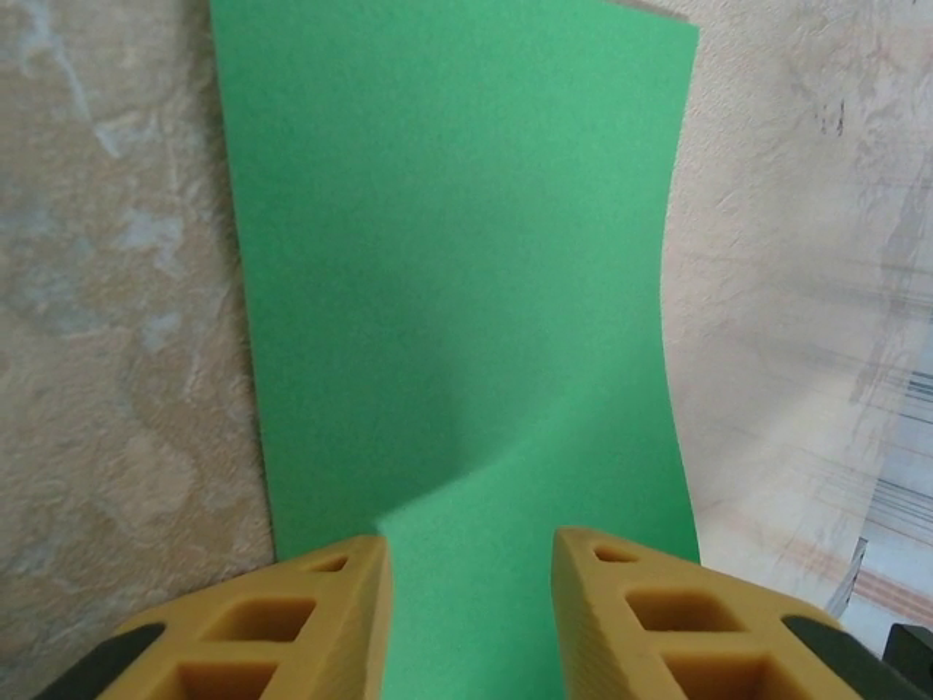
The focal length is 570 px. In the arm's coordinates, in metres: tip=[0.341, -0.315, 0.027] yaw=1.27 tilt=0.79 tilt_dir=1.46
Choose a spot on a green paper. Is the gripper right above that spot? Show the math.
Green paper: at (452, 168)
Going straight down, the gripper lands at: (433, 532)
Error right in the picture ~ 0.004 m
Error up in the picture ~ 0.061 m
Picture right, in the arm's axes = (cos(yaw), sin(yaw)) = (cos(1.27), sin(1.27)) = (0.296, 0.955)
Picture up, in the arm's axes = (-sin(yaw), cos(yaw)) = (-0.955, 0.296)
Move = error right * picture right + error up * picture up = 0.004 * (0.296, 0.955) + 0.061 * (-0.955, 0.296) = (-0.057, 0.022) m
Goal = tip + move = (0.341, -0.315) + (-0.057, 0.022) = (0.284, -0.293) m
Distance to move = sqrt((-0.057)**2 + 0.022**2) = 0.061 m
Lined up (within 0.02 m)? 0.061 >= 0.02, so no
